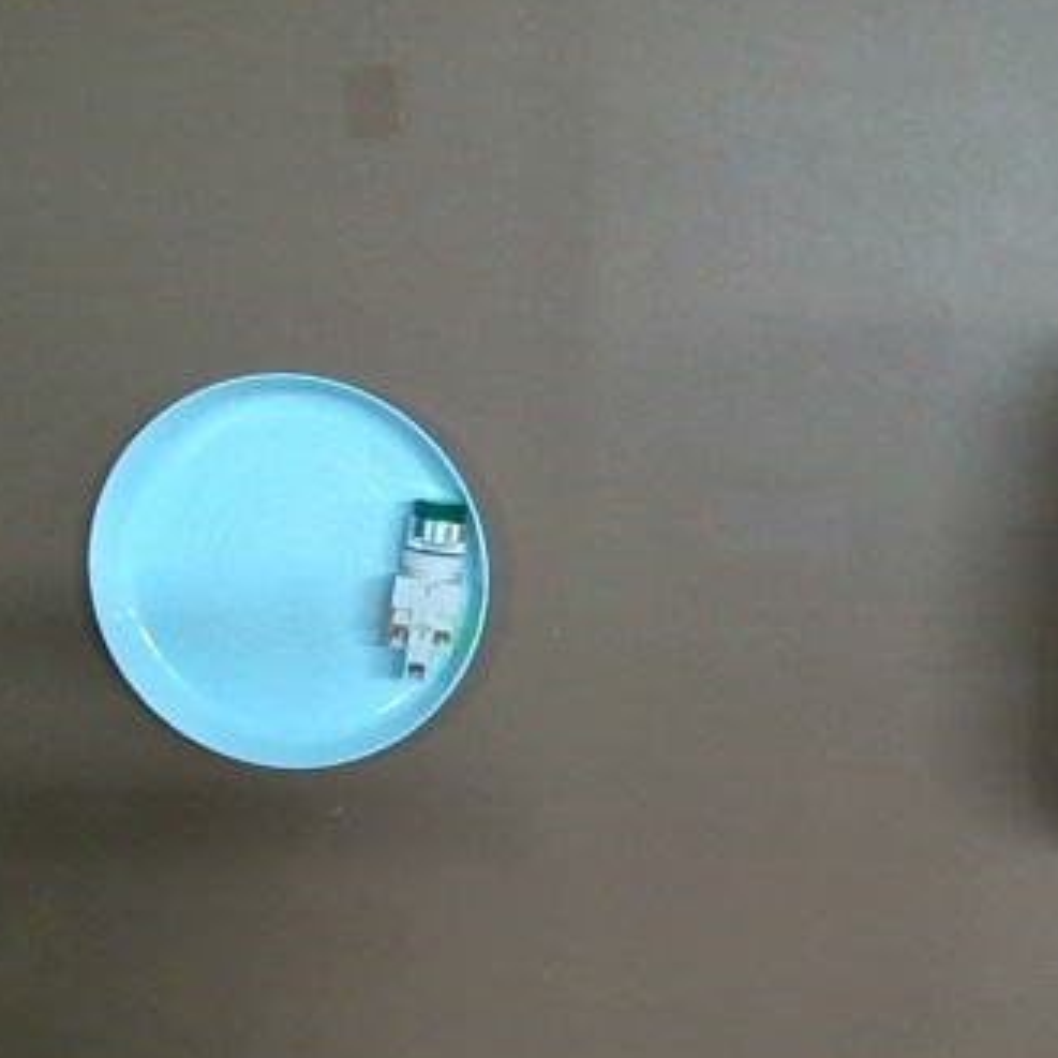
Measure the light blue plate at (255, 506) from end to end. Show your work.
Physical size ≈ 18.6 cm
Endpoints: (88, 570), (487, 570)
Apparent size = 487 - 88 = 399 px
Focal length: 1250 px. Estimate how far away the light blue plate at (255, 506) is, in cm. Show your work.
Depth = focal length × physical size / apparent size = 1250 × 18.6 / 399 = 58.3 cm
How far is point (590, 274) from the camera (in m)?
0.563
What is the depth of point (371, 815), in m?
0.619
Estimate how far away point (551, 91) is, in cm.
54.6
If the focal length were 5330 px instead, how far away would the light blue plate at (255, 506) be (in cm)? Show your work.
Depth = focal length × physical size / apparent size = 5330 × 18.6 / 399 = 248.5 cm
